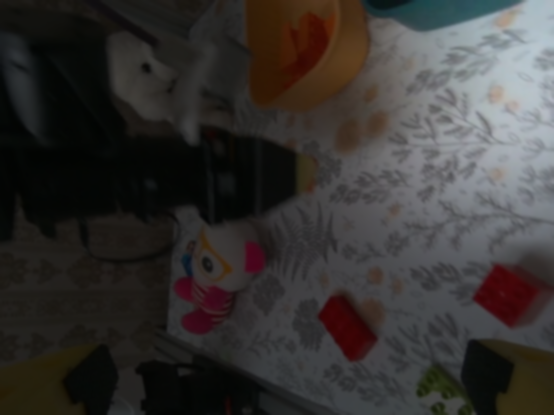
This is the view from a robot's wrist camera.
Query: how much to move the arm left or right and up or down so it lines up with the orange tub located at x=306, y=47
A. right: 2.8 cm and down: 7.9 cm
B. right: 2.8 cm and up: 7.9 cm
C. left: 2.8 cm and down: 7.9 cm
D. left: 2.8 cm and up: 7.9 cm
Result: B. right: 2.8 cm and up: 7.9 cm
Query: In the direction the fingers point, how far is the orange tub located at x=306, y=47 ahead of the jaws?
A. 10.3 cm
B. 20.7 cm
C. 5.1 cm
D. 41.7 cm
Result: D. 41.7 cm
